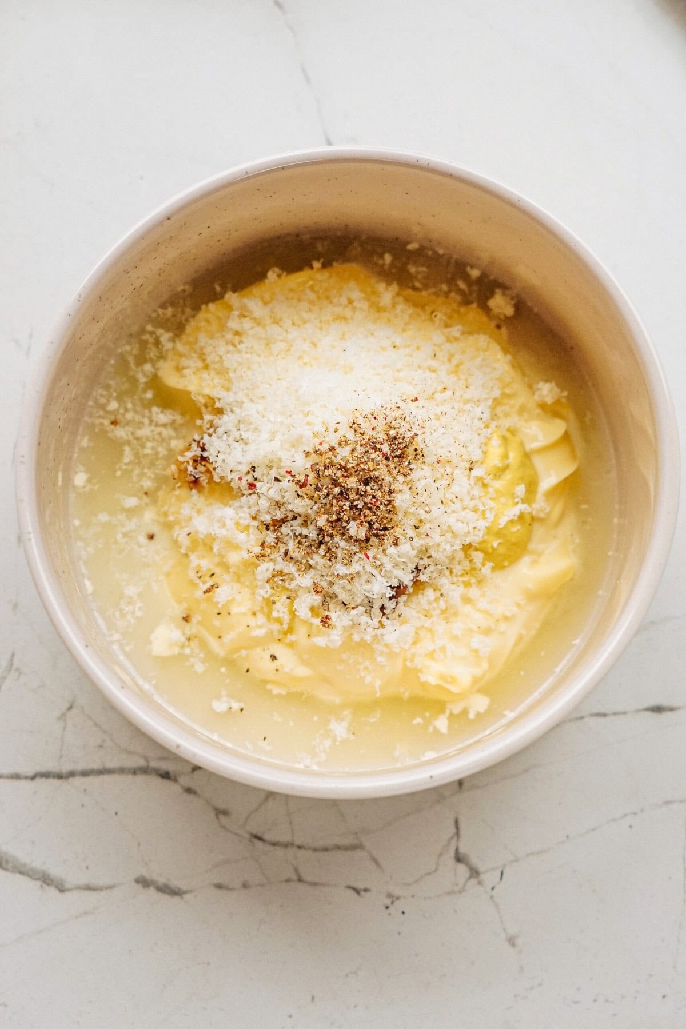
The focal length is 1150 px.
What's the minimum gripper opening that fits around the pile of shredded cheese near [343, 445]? Width-wise, the pile of shredded cheese near [343, 445] comes in at 85 millimeters.
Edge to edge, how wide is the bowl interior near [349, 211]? For the bowl interior near [349, 211], the width is 148 millimeters.
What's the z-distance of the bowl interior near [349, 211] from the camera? The camera sees the bowl interior near [349, 211] at a depth of 280 millimeters.
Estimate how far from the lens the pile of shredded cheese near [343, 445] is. The estimated depth of the pile of shredded cheese near [343, 445] from the camera is 263 millimeters.
